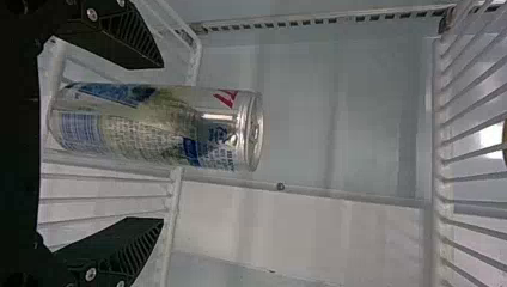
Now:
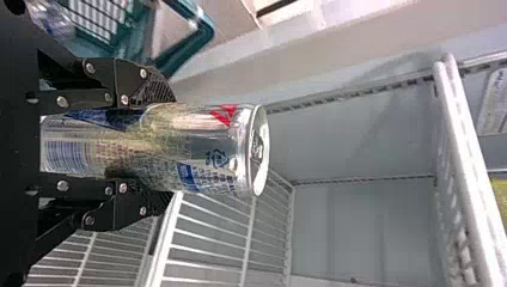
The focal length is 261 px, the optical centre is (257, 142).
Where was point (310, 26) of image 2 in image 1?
out of view
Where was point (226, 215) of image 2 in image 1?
hidden
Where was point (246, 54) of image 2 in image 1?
out of view
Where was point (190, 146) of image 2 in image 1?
moved
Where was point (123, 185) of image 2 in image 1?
moved
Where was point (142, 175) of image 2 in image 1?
moved
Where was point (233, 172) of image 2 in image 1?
moved
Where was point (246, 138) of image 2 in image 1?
moved
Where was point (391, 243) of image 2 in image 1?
[346, 130]
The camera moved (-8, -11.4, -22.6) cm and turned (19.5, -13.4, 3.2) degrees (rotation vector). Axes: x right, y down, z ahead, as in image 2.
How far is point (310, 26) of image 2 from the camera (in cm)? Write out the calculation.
Same point in image 1: out of view, so can't triangulate
Estimated depth ≈ 24.6 cm
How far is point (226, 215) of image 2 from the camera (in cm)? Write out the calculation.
Same point in image 1: hidden, so can't triangulate
Estimated depth ≈ 69.8 cm
